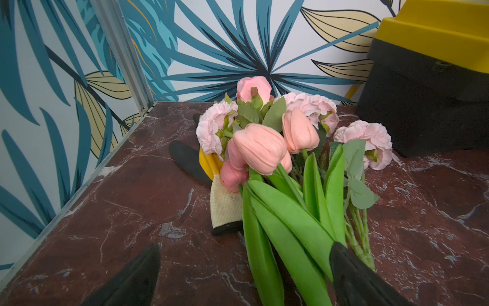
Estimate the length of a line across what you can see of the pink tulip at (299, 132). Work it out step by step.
True size ~ 4.0 cm
Edge pixels: (293, 108), (304, 148)
Size in pixels = sqrt((304 - 293)**2 + (148 - 108)**2) = 41 px
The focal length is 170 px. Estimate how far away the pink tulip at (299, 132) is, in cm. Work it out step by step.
Distance = focal length * true size / size in pixels = 170 * 4.0 / 41 = 16.6 cm
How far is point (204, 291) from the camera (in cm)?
16.0
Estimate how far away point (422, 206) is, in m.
0.219
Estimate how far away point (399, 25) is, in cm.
25.0
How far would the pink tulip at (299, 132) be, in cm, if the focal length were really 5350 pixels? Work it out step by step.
Distance = focal length * true size / size in pixels = 5350 * 4.0 / 41 = 522.0 cm
